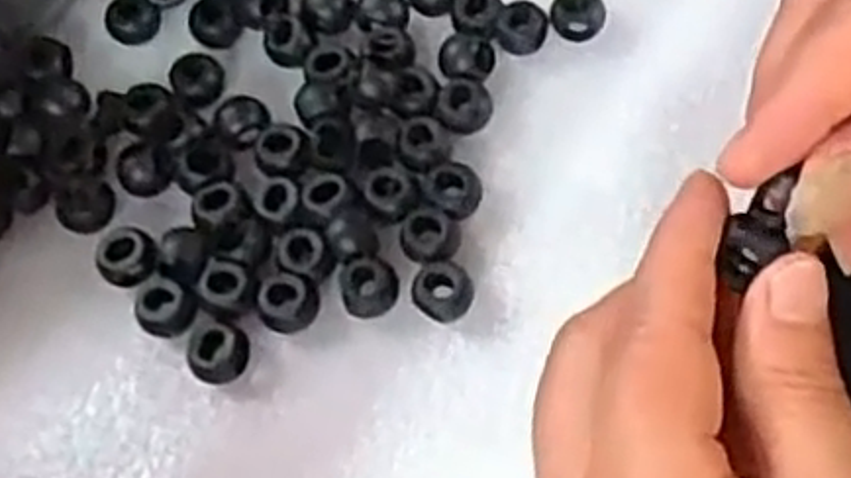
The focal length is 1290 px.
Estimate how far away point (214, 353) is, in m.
0.368
